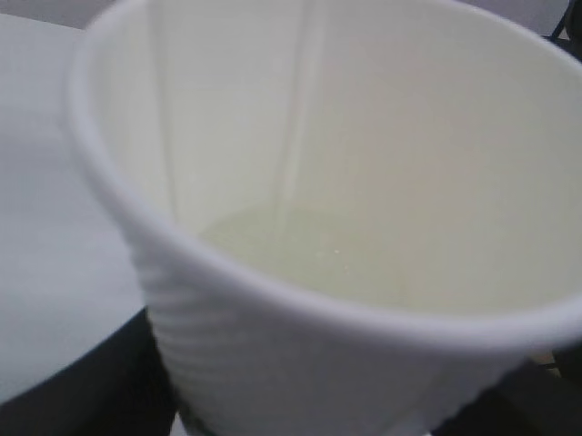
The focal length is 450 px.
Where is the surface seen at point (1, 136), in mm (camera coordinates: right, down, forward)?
(-206, -47, 322)

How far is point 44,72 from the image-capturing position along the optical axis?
1.327 feet

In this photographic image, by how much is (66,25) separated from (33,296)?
13.65 inches

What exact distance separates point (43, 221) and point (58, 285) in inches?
2.01

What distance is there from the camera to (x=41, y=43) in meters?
0.44

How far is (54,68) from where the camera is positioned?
1.351 ft

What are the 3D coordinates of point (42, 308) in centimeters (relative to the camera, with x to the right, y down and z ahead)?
(-13.2, 5.6, 23.9)

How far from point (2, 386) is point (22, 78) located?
28.2 cm

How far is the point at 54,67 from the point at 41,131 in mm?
101

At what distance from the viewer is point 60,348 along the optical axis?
8.93 inches

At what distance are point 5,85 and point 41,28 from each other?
11.9 centimetres

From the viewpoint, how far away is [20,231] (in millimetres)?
269

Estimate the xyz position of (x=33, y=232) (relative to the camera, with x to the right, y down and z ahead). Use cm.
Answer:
(-15.5, 1.7, 27.2)

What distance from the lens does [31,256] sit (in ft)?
0.85

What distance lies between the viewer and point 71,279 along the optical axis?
0.843 ft

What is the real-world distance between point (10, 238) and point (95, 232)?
45 mm

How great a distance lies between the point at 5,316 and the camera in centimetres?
22.9

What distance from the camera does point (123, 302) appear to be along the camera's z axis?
25.4 centimetres
